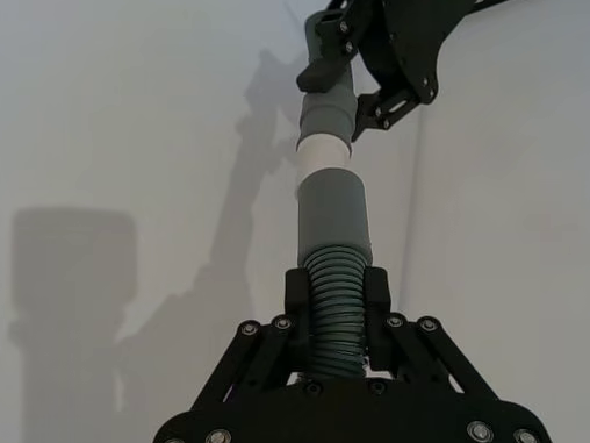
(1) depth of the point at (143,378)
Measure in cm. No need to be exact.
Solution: 21
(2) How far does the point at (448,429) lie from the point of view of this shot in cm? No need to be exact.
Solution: 11
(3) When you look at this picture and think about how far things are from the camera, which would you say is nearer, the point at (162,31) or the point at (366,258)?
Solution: point at (366,258)
